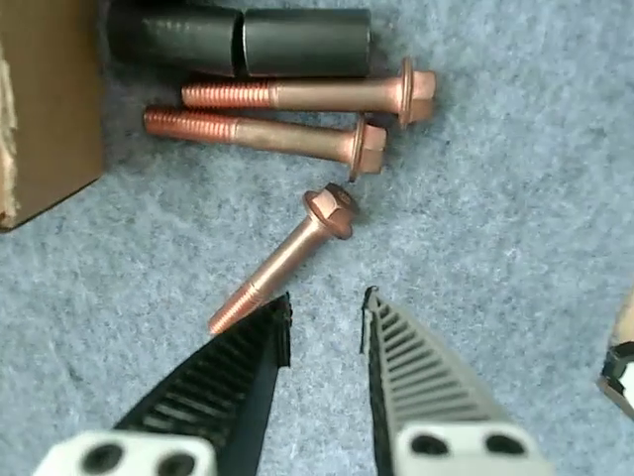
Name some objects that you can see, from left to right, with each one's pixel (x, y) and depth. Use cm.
brown cardboard box: [51, 86]; 11.2 cm
black metal cylinder: [205, 39]; 12.3 cm
black metal cylinder: [288, 43]; 12.1 cm
copper flange bolt: [331, 210]; 14.0 cm
copper flange bolt: [362, 148]; 13.1 cm
copper flange bolt: [409, 95]; 12.4 cm

